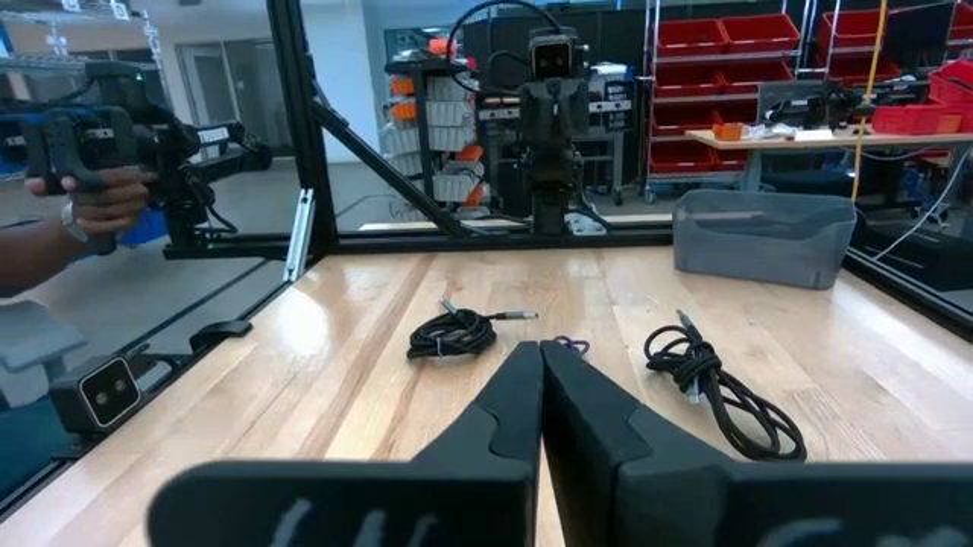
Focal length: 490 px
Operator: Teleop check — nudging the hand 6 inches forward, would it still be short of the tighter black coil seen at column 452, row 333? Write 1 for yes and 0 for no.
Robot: 1
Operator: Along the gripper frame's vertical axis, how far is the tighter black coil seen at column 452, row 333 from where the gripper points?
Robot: 6.2 inches down
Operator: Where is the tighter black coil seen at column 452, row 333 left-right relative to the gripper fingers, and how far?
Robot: 1.8 inches to the left
